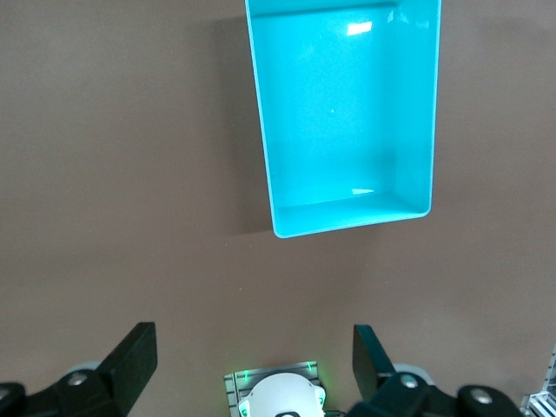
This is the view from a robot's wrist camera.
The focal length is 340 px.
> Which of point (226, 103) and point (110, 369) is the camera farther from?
point (226, 103)
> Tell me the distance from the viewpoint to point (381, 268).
about 650 mm
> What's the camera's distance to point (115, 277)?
about 588 mm
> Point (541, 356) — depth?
about 788 mm
